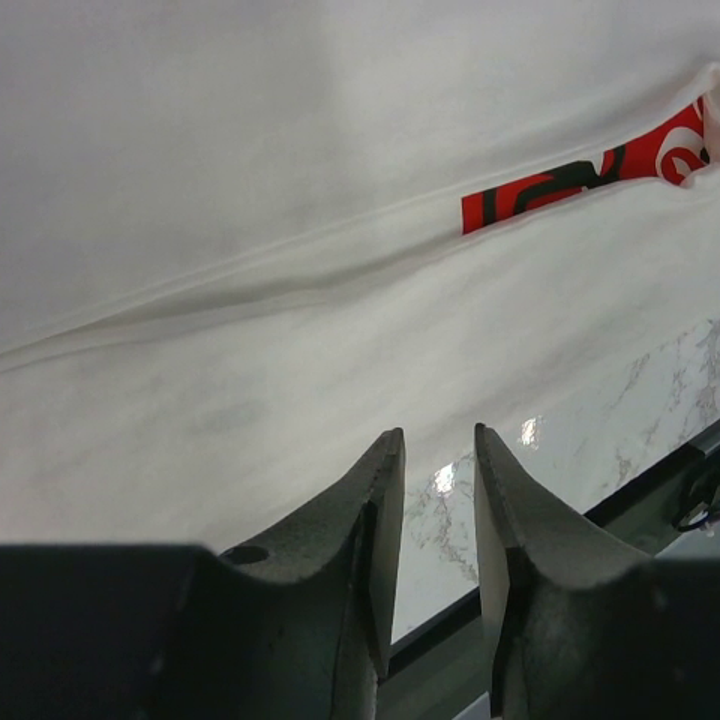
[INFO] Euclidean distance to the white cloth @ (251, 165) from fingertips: 3.9 in
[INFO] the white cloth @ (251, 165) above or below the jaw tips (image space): above
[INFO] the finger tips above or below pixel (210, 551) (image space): above
